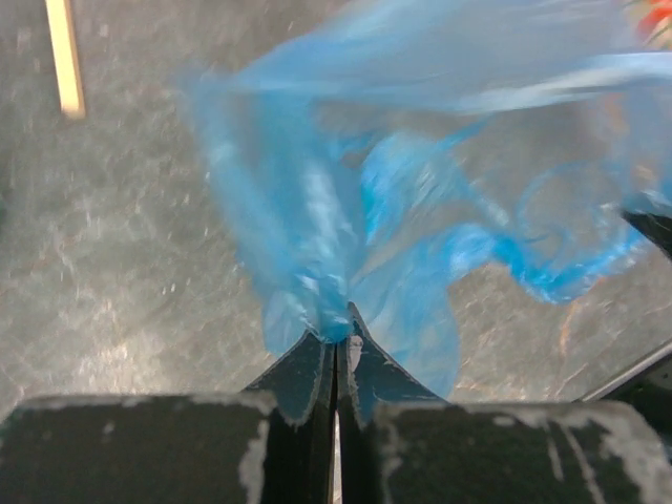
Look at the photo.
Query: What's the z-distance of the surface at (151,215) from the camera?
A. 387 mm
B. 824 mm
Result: A.
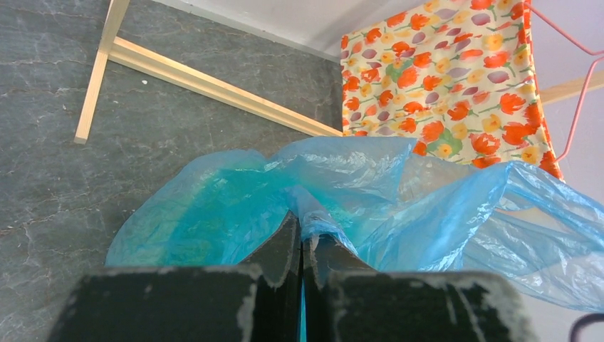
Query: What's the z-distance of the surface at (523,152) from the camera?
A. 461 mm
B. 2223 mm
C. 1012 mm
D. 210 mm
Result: A.
